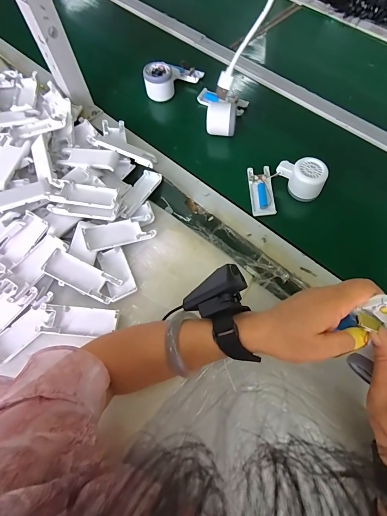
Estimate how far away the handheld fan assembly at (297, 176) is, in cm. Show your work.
Endpoints: (249, 192), (328, 176)
True span ≈ 13.8 cm
Apparent span = √((328 − 249)² + (192 − 176)²) = 81 px
Focal length ≈ 300 px
Depth = focal length × true span ÷ apparent span = 300 × 13.8 ÷ 81 = 51.1 cm
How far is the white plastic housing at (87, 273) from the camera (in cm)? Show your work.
Endpoints: (44, 265), (112, 301)
True span ≈ 11.0 cm
Apparent span = √((112 − 44)² + (301 − 265)²) = 77 px
Depth = focal length × true span ÷ apparent span = 300 × 11.0 ÷ 77 = 42.9 cm
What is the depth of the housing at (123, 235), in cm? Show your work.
Endpoints: (86, 246), (155, 230)
True span ≈ 11.0 cm
Apparent span = √((155 − 86)² + (246 − 230)²) = 71 px
Depth = focal length × true span ÷ apparent span = 300 × 11.0 ÷ 71 = 46.5 cm
